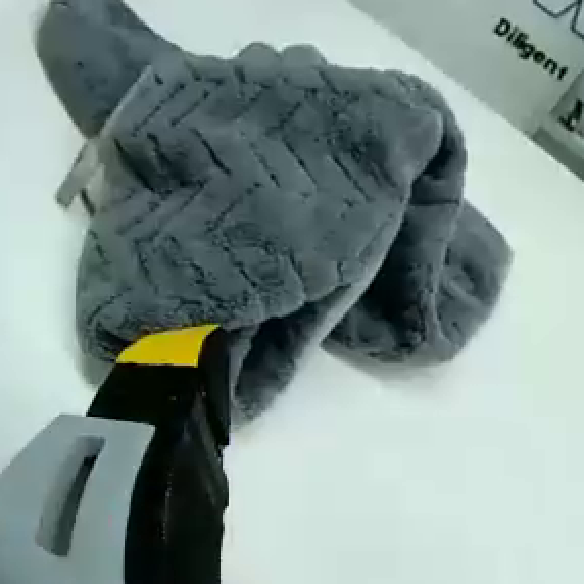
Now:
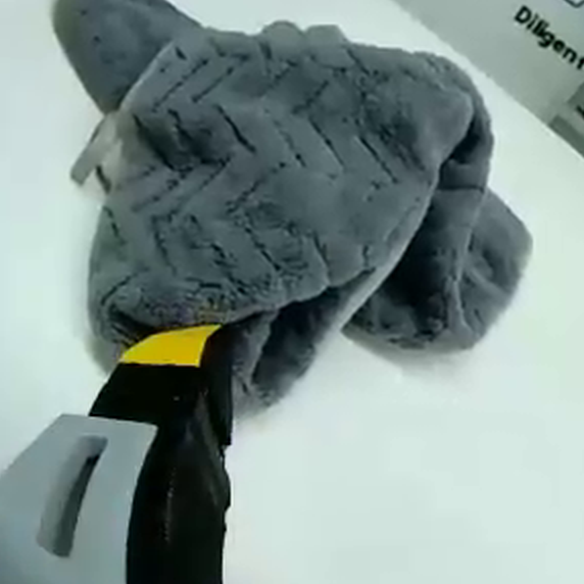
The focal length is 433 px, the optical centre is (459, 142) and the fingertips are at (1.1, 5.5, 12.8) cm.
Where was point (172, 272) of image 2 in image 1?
[154, 290]
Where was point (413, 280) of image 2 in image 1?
[389, 295]
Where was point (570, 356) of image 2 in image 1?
[553, 365]
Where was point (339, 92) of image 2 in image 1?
[311, 113]
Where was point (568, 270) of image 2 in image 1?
[551, 281]
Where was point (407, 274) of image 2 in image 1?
[383, 289]
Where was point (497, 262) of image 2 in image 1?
[477, 275]
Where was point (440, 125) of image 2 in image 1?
[410, 143]
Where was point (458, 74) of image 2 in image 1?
[429, 92]
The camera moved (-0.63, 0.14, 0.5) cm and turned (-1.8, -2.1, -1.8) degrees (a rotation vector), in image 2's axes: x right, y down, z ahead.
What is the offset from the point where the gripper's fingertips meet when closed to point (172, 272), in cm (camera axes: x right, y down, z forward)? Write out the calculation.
Match in image 1: (154, 290)
Lens distortion: too large to triangulate
Depth: about 10.9 cm
Right of the camera: about -9.0 cm
Down from the camera: about 4.1 cm
From the fingertips = (right, down, depth) - fingertips = (-9.0, 4.1, 10.9) - (1.1, 5.5, 12.8) = (-10.1, -1.4, -1.9) cm
Would closing now pinch that exact spot? no
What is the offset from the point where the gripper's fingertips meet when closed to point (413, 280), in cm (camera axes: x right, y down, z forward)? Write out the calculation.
Match in image 1: (389, 295)
Lens distortion: too large to triangulate
Depth: about 19.7 cm
Right of the camera: about -2.2 cm
Down from the camera: about 6.6 cm
From the fingertips = (right, down, depth) - fingertips = (-2.2, 6.6, 19.7) - (1.1, 5.5, 12.8) = (-3.3, 1.1, 6.9) cm
Would closing now pinch that exact spot? no
